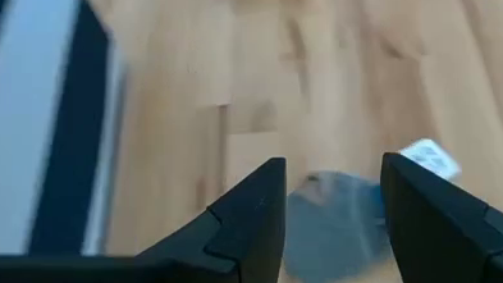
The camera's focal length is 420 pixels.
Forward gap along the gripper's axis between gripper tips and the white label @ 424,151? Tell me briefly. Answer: The white label @ 424,151: 0.204 m.
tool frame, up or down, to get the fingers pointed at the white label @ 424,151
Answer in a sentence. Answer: Move the gripper down.
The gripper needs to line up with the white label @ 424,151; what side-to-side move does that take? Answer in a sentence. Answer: That's 0.088 m right.
